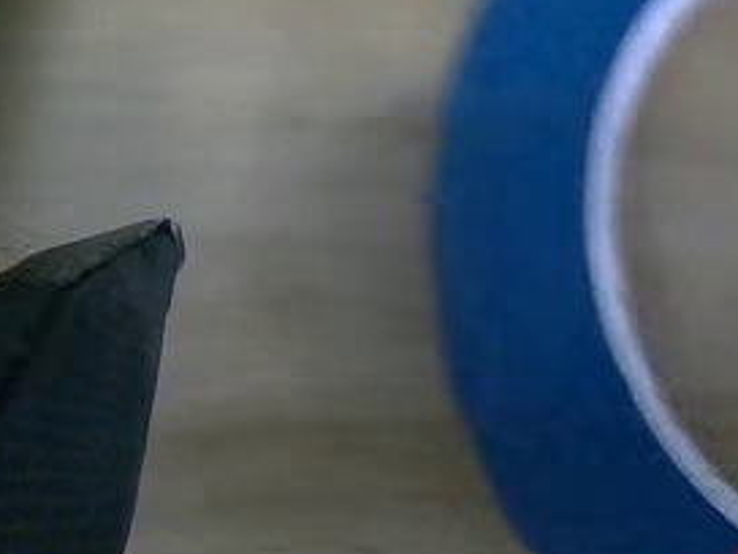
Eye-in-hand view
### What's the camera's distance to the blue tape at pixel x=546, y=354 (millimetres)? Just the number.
119

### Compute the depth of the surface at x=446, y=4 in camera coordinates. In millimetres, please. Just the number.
127

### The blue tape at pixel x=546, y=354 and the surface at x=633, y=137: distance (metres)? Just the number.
0.028

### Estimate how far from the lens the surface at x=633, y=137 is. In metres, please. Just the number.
0.124

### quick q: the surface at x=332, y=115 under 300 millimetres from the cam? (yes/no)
yes

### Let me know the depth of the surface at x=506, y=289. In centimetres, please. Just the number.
12.1

